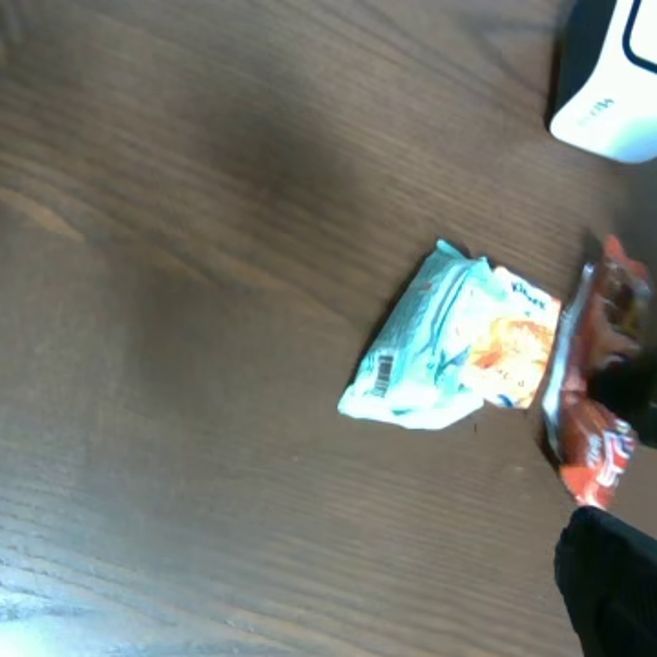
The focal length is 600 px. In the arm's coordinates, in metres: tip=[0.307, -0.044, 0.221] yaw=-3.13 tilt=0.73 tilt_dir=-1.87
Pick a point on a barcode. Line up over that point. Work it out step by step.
Barcode: pixel (384, 358)
Going straight down, the gripper lands at: (151, 488)
Gap right in the picture: about 0.125 m
Gap up in the picture: about 0.074 m
Picture right, in the arm's axes = (cos(yaw), sin(yaw)) = (cos(-3.13), sin(-3.13)) = (-1.000, -0.012)
Picture up, in the arm's axes = (-sin(yaw), cos(yaw)) = (0.012, -1.000)
Move = gap right * picture right + gap up * picture up = 0.125 * (-1.000, -0.012) + 0.074 * (0.012, -1.000) = (-0.124, -0.075) m
Target = tip + move = (0.307, -0.044) + (-0.124, -0.075) = (0.183, -0.119) m
Length of the move = sqrt((-0.124)^2 + (-0.075)^2) = 0.145 m
Already lined up (within 0.02 m)? 0.145 >= 0.02, so no
